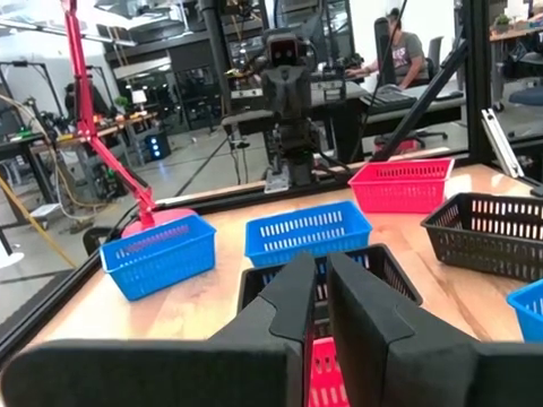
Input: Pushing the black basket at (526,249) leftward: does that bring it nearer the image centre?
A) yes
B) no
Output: A)
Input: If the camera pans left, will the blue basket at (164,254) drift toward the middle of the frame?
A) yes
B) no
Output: A)
